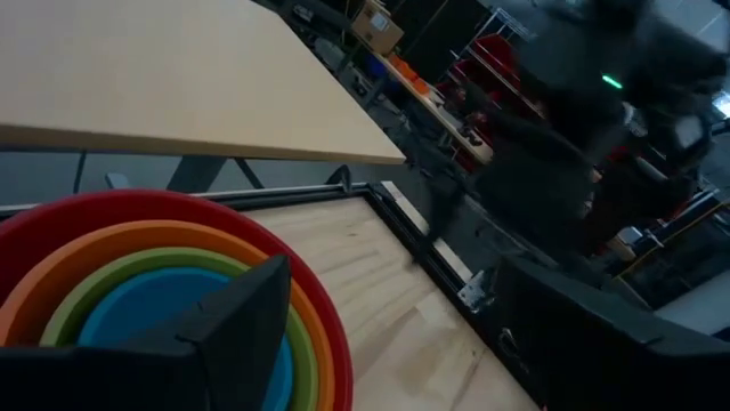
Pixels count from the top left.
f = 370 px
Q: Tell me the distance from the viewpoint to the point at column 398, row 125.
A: 352.1cm
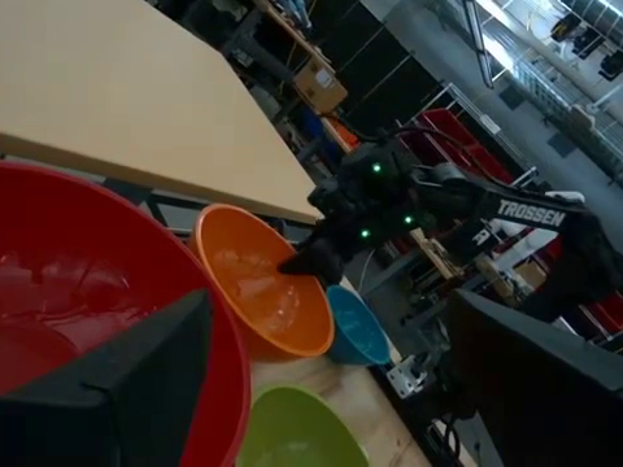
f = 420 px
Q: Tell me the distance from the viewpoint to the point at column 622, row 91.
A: 387.3cm
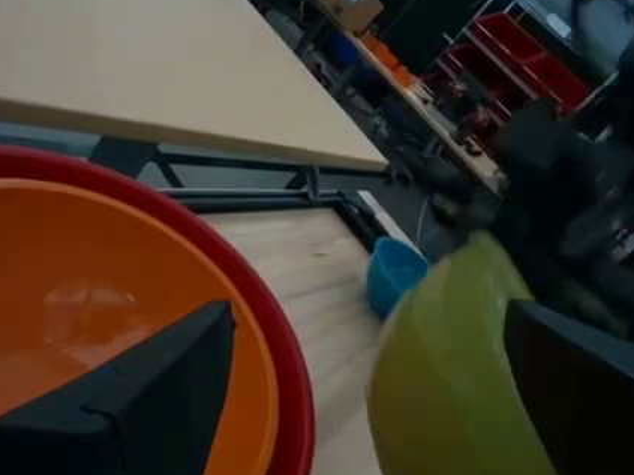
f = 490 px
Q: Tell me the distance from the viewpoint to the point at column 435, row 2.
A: 362.7cm
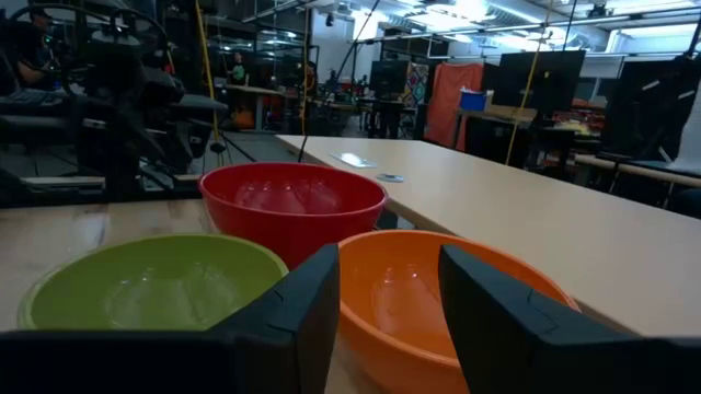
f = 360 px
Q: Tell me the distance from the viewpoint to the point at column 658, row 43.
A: 436.7cm
